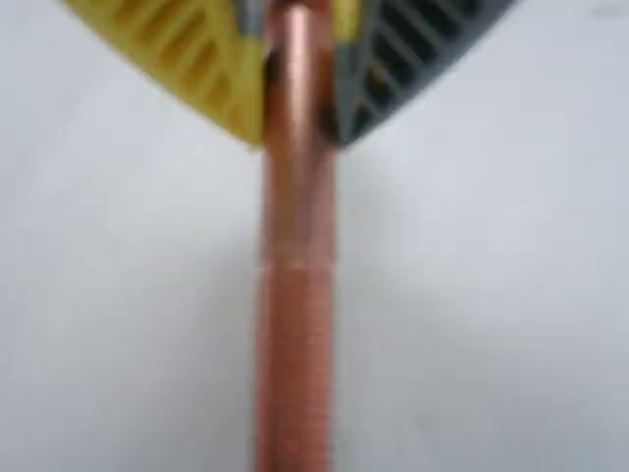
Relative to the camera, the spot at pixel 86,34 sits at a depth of 15.8cm.
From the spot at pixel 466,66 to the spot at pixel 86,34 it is 12.8cm.
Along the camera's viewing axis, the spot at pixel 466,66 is 12.8cm out.
